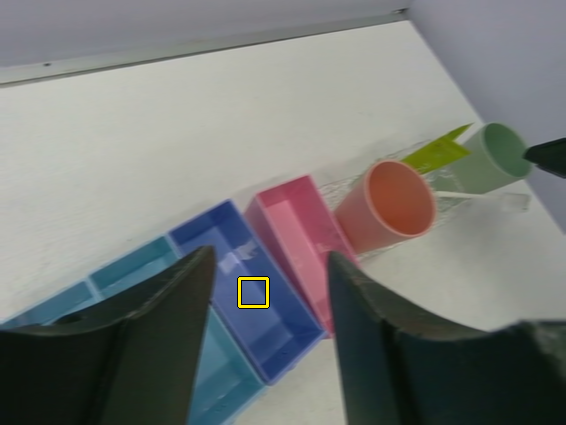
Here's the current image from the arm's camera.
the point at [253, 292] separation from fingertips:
262 millimeters.
